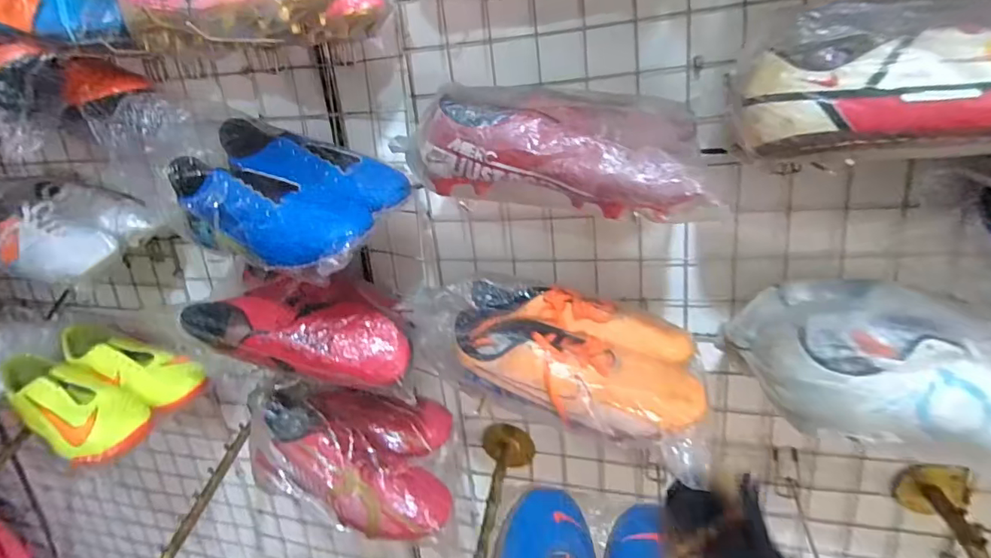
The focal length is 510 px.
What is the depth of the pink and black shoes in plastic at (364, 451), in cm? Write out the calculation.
Edges: (256, 437), (451, 437)
Actual size ≈ 24.1 cm
Apparent size = 451 − 256 = 195 px
Distance from the camera = focal length × actual size / apparent size = 510 × 24.1 / 195 = 63.0 cm
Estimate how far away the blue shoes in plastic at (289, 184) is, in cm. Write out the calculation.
Edges: (170, 162), (371, 230)
Actual size ≈ 22.5 cm
Apparent size = √((371 − 170)² + (230 − 162)²) = 212 px
Distance from the camera = focal length × actual size / apparent size = 510 × 22.5 / 212 = 54.1 cm
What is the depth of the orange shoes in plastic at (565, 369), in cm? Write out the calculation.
Edges: (455, 320), (708, 402)
Actual size ≈ 26.6 cm
Apparent size = √((708 − 455)² + (402 − 320)²) = 266 px
Distance from the camera = focal length × actual size / apparent size = 510 × 26.6 / 266 = 51.0 cm
